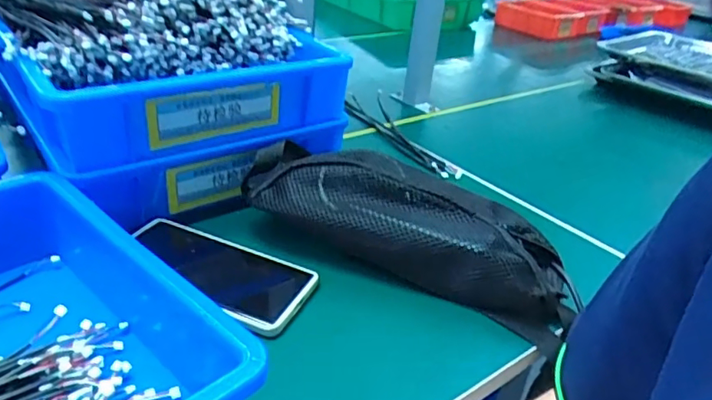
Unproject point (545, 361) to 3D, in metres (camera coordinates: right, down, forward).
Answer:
(0.145, 0.123, 0.419)

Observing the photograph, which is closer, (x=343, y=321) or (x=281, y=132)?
(x=343, y=321)

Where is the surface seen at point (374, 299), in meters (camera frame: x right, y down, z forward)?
(0.015, 0.083, 0.458)

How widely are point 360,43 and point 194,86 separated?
0.793 metres

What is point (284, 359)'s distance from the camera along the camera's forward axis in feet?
1.291

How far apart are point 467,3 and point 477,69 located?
322 mm

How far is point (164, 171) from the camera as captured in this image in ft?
1.624

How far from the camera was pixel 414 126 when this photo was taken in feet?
2.610

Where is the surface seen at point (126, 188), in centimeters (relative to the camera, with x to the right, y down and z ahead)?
(-19.9, -1.0, 47.6)

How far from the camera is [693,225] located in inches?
9.76

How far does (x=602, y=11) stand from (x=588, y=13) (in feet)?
0.166

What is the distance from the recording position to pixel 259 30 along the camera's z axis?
1.894 ft

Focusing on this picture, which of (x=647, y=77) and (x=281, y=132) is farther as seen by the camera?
(x=647, y=77)

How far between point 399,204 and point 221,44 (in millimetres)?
261

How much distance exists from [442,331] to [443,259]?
0.056 meters

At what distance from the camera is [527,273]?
432mm

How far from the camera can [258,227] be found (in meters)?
0.530

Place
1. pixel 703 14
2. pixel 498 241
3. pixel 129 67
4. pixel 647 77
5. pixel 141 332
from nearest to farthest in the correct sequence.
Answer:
pixel 141 332, pixel 498 241, pixel 129 67, pixel 647 77, pixel 703 14

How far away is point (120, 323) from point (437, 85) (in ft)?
2.527

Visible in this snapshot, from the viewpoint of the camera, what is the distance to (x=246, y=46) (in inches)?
22.74

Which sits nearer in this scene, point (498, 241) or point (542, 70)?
point (498, 241)

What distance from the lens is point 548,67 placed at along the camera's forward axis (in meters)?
1.117

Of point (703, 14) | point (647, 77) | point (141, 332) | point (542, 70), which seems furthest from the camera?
point (703, 14)
